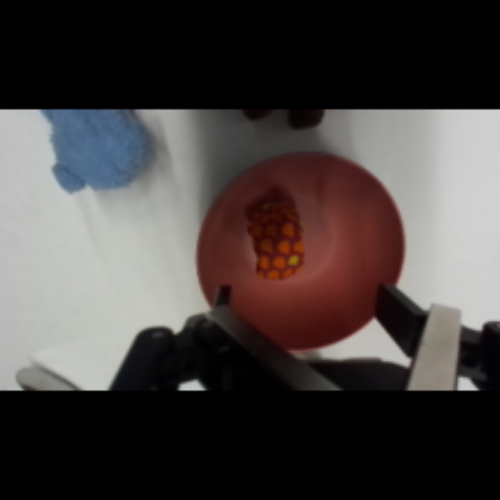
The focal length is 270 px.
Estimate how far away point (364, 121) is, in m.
0.248
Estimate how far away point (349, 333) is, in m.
0.245
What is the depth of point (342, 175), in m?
0.220
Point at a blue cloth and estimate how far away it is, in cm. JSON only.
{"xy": [94, 148], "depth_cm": 19.0}
